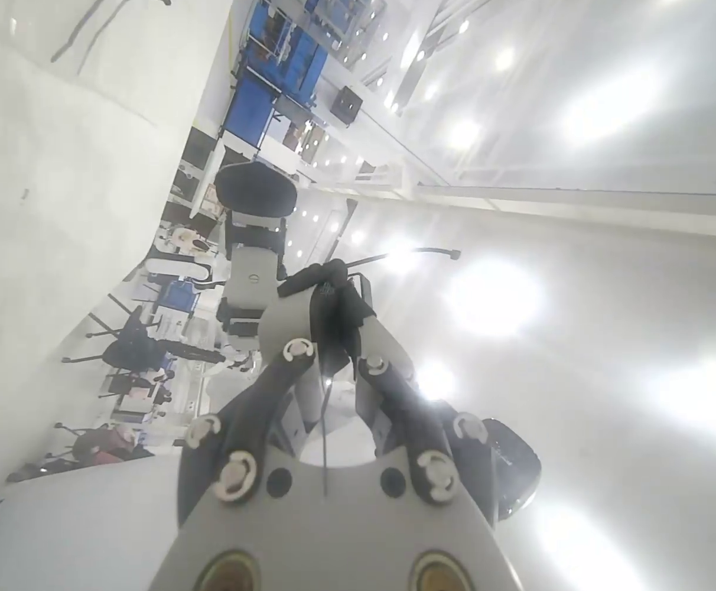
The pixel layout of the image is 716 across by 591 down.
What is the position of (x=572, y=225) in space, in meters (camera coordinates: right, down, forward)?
(3.018, -0.992, 3.920)

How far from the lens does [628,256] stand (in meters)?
3.470

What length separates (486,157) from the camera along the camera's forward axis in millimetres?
4665

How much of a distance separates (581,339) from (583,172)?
2246mm

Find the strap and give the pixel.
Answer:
(436,250)

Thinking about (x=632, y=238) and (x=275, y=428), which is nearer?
(x=275, y=428)

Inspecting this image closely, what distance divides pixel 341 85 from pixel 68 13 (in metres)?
5.946

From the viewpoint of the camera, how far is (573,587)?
9.542ft

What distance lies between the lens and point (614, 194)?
3587mm

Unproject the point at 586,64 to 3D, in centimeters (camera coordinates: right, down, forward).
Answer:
(295.4, -299.7, 359.9)

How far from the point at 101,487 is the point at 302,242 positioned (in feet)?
24.182

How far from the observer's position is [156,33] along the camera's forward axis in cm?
26.6

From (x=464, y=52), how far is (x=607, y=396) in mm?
5891

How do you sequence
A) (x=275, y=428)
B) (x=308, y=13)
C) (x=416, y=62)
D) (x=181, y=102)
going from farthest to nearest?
(x=416, y=62) > (x=308, y=13) > (x=181, y=102) > (x=275, y=428)

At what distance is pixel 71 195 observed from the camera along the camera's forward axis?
0.221 meters

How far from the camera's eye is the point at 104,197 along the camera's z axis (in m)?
0.287

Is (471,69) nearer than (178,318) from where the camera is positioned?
No

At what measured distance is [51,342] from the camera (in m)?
0.280
